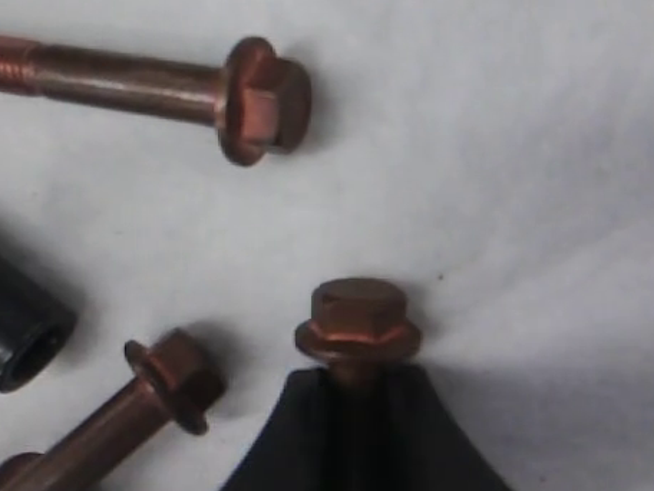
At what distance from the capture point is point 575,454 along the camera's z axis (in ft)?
0.396

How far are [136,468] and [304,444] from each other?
0.056m

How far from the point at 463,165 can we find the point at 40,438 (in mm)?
97

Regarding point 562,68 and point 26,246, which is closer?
point 562,68

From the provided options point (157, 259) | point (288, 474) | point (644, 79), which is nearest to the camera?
point (288, 474)

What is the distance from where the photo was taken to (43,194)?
136 millimetres

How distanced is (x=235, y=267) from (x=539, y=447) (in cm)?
6.2

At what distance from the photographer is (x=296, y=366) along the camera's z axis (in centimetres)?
13.0

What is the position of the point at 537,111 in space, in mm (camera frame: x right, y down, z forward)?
(35, -22, 116)

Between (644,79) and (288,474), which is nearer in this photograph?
(288,474)

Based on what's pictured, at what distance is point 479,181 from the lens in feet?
0.390

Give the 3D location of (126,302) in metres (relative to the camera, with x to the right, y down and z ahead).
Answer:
(-0.038, 0.011, 0.136)

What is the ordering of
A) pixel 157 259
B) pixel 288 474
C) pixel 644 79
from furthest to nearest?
pixel 157 259 → pixel 644 79 → pixel 288 474

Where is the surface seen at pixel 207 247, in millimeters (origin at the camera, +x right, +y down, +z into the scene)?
(-22, 0, 131)

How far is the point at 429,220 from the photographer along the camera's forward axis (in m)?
0.121

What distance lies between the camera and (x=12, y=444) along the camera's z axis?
143 millimetres

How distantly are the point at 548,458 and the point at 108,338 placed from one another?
83 mm

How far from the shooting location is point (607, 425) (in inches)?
4.69

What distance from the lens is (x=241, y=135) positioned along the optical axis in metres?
0.109

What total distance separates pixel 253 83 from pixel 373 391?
0.052 meters

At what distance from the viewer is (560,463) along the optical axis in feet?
0.398

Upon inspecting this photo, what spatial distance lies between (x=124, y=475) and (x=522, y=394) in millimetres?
77
